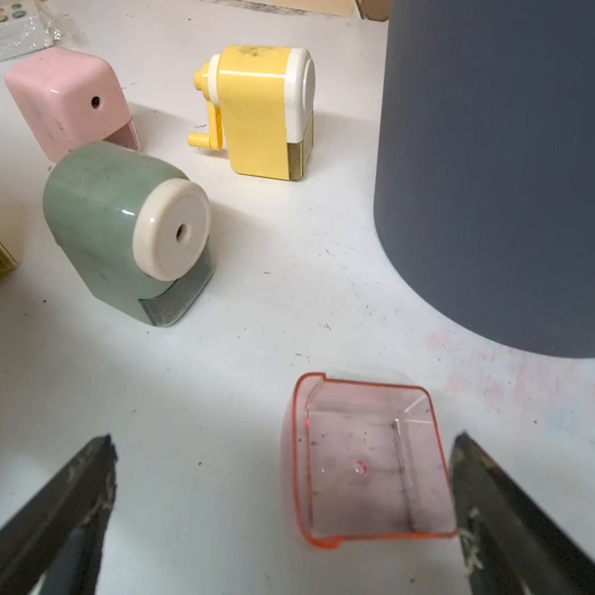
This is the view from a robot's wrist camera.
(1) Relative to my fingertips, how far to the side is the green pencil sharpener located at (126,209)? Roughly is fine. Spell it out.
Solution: left by three inches
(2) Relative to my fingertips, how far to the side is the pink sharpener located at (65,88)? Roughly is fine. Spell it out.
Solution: left by six inches
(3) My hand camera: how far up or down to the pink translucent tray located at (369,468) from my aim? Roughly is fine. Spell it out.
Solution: down by three inches
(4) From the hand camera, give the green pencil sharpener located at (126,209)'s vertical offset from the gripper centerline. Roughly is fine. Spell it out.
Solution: up by one inch
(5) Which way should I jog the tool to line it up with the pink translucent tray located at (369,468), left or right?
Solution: right
